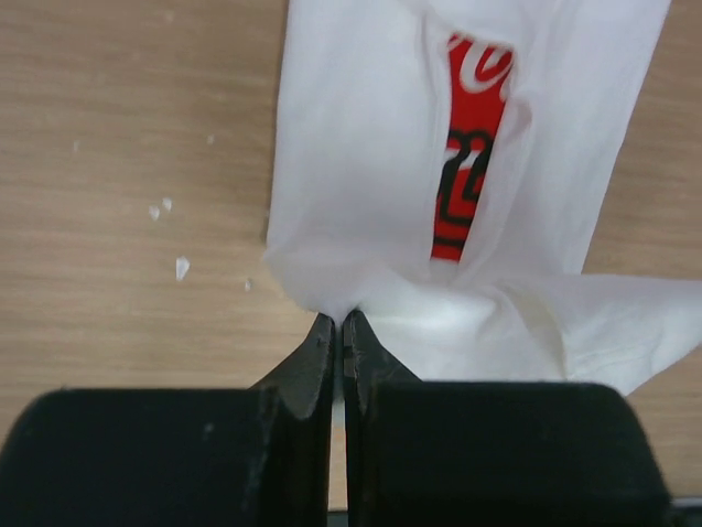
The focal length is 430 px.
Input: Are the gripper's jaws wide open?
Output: No, the jaws are closed together at their tips.
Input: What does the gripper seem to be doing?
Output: Handling or folding cloth
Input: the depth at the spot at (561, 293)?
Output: 18.9 cm
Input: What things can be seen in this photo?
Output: A white cloth item with a red and black print, a wooden surface with small white bits on it, and the dark gripper jaws.
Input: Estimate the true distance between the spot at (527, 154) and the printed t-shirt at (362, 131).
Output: 12.0 cm
